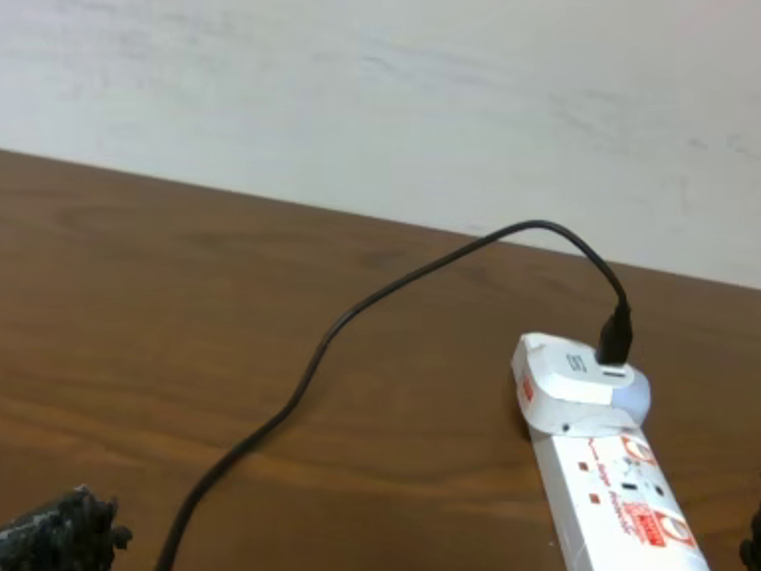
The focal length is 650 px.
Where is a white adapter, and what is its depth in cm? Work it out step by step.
Pixel: (569, 375)
Edge pixels: (556, 522), (668, 483)
Apparent size = √((668 − 556)² + (522 − 483)²) = 119 px
Actual size ≈ 6.1 cm
Distance = focal length × actual size ÷ apparent size = 650 × 6.1 ÷ 119 = 33.3 cm
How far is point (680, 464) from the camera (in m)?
0.380
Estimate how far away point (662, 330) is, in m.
0.518
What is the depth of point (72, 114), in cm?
55.1
